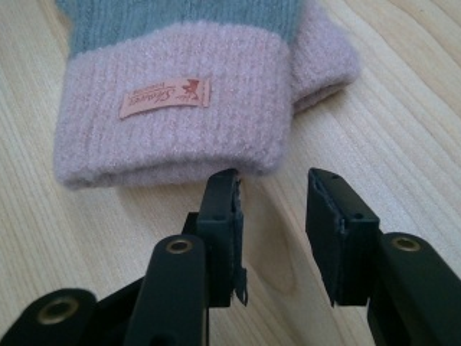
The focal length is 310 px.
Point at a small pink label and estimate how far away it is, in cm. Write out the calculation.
Location: (166, 97)
Opposite edges: (122, 103), (209, 89)
Size in pixels = √((209 - 122)² + (103 - 89)²) = 88 px
Actual size ≈ 3.1 cm
Depth = focal length · actual size / size in pixels = 310 · 3.1 / 88 = 10.9 cm
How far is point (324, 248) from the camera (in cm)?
8.2
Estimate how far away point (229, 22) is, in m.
0.117
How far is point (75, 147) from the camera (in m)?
0.106
